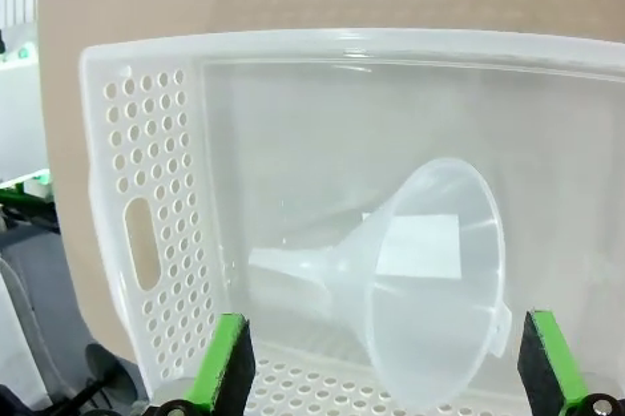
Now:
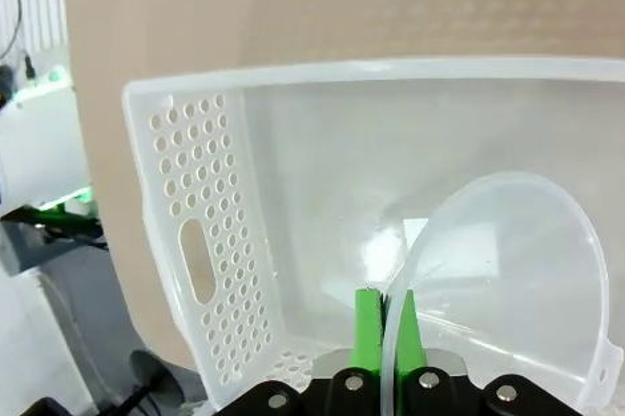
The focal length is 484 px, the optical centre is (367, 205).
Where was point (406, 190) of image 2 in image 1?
[366, 181]
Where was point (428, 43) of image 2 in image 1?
[400, 26]
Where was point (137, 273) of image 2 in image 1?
[87, 257]
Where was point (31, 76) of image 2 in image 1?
[0, 50]
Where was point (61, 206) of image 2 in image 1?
[20, 186]
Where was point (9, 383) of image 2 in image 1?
out of view
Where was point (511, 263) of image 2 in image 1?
[474, 266]
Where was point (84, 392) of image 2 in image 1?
[38, 383]
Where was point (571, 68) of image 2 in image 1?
[551, 45]
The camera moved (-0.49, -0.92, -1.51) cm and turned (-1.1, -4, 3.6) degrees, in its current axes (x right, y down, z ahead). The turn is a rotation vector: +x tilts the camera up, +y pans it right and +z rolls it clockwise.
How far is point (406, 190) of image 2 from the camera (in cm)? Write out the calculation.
In image 1: (366, 181)
Lens distortion: small
Corrected for the turn = (366, 181) rotated by (1.1, 4, -3.6) degrees = (398, 171)
Parallax in y = 171 - 190 = -19 px
Pixels from centre = 171 - 205 = -34 px
Depth = (focal length * move down - pixels from centre * move ahead) / parallax = (484 * (-0.92) - (-34) * (-1.51)) / (-19) = (-445.28 - 51.34) / (-19) = -496.62 / (-19) = 26.1 cm
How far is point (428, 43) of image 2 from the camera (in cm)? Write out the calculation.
In image 1: (400, 26)
Lens distortion: too large to triangulate
Depth: about 22.1 cm
